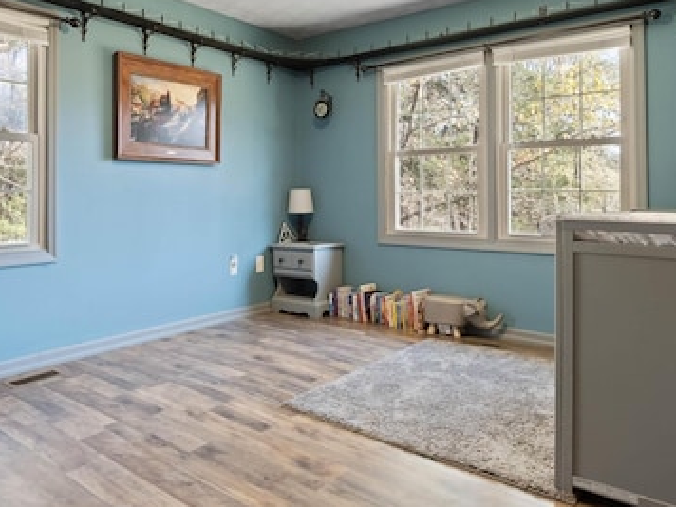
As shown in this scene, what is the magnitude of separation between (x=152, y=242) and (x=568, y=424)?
2.96 m

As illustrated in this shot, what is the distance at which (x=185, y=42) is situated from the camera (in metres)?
3.97

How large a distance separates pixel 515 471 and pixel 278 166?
3541 mm

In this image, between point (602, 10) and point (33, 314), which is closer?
point (33, 314)

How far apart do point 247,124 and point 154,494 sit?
11.3 ft

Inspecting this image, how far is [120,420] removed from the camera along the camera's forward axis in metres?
2.42

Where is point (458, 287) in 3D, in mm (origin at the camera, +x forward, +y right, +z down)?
(4438, 933, 251)

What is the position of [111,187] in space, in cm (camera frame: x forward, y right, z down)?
(352, -164, -48)

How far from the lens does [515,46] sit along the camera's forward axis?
400 centimetres

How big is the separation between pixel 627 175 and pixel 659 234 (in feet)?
7.32

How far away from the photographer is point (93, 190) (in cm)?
340

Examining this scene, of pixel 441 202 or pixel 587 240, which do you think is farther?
pixel 441 202

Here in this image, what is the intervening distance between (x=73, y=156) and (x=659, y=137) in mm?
3875

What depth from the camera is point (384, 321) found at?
4532 mm

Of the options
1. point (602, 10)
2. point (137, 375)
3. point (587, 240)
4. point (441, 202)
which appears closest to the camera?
point (587, 240)

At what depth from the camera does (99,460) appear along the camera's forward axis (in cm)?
206

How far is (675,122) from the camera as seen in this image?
3.61 metres

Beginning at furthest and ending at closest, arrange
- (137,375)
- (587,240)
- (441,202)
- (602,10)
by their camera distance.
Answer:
(441,202)
(602,10)
(137,375)
(587,240)

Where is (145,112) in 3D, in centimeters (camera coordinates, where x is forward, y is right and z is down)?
(365, -146, -106)

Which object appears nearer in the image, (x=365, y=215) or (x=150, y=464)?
(x=150, y=464)

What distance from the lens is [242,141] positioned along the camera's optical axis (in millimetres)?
4577

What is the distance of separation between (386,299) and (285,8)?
261cm

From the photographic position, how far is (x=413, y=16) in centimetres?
446
